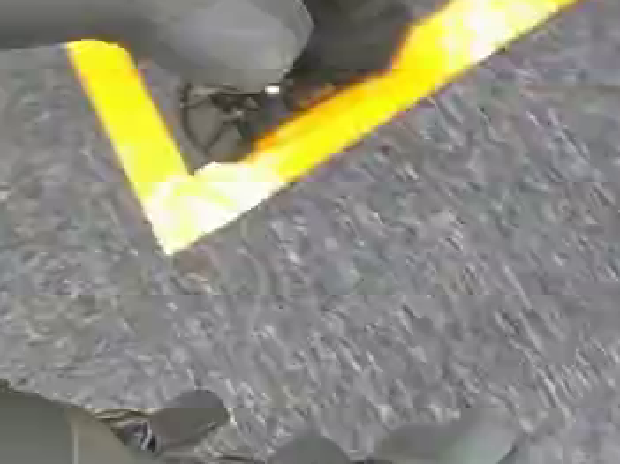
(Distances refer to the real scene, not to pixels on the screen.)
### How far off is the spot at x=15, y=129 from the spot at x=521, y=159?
45.0 cm.

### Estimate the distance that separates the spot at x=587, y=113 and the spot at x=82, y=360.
46.6 cm.

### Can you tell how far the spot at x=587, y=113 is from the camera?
59.1 cm.

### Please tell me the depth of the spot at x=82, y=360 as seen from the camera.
66.4 cm.

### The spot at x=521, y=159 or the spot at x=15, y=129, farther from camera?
The spot at x=15, y=129.

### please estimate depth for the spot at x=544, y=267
58.5 cm.

